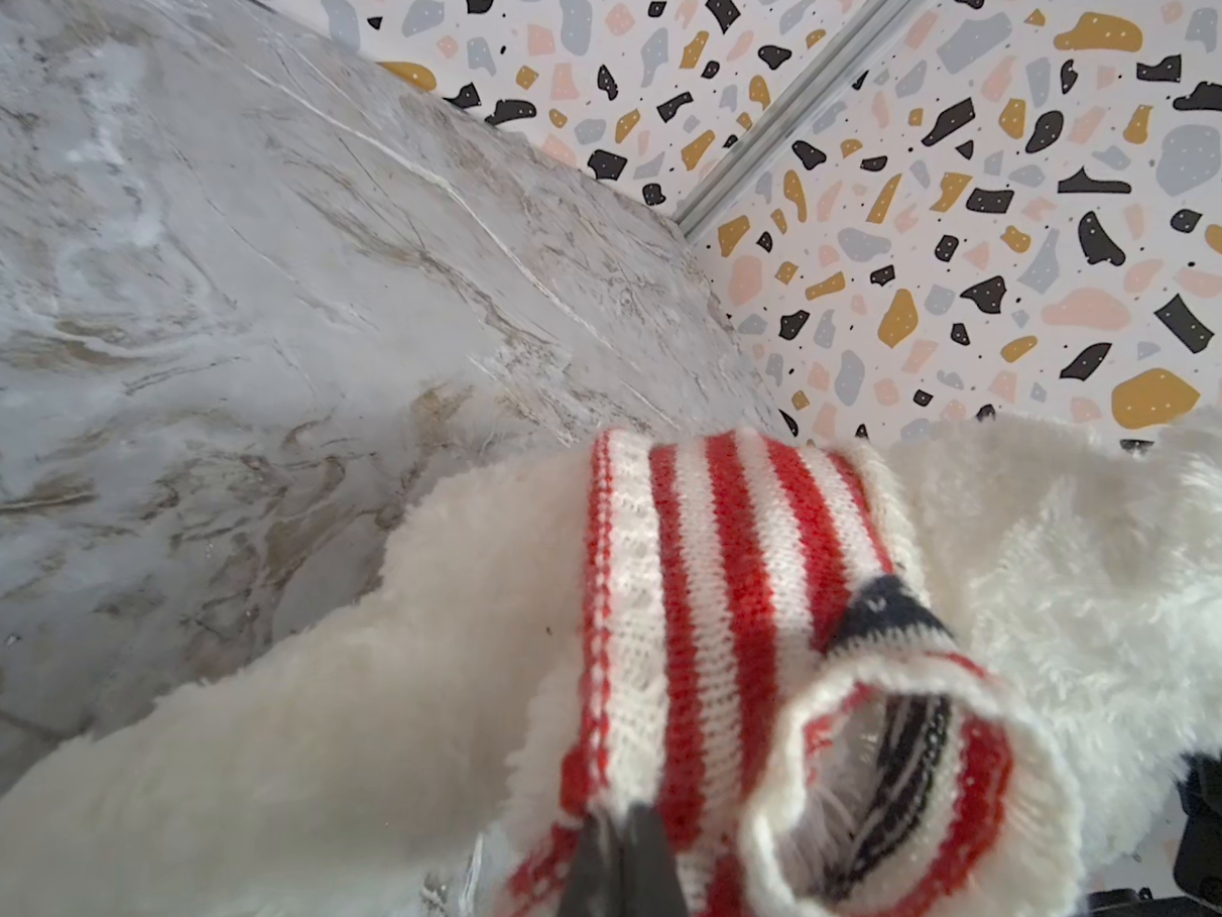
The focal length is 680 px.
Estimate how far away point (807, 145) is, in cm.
85.4
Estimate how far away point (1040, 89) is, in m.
0.719
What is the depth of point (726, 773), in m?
0.101
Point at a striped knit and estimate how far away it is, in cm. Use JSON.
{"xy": [782, 681], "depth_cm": 10.8}
